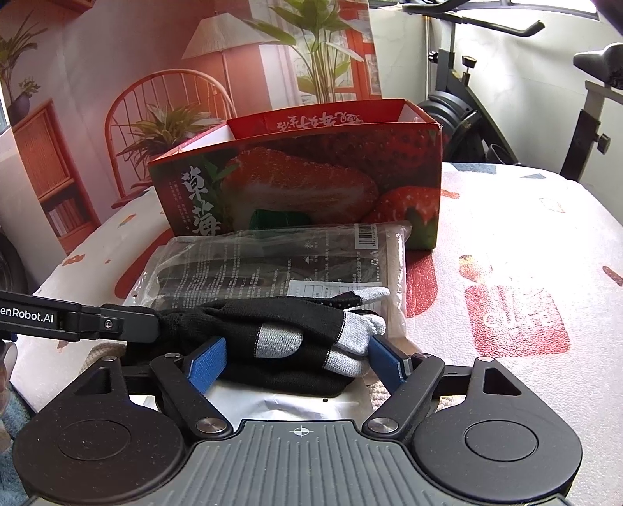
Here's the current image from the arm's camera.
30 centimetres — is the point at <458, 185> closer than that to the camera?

no

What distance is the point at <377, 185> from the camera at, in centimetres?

24.7 centimetres

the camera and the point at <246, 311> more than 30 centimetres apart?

no

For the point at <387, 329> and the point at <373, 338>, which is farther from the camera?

the point at <387, 329>

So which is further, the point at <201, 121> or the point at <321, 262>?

the point at <201, 121>

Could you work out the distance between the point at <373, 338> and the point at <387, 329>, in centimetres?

4.8 centimetres

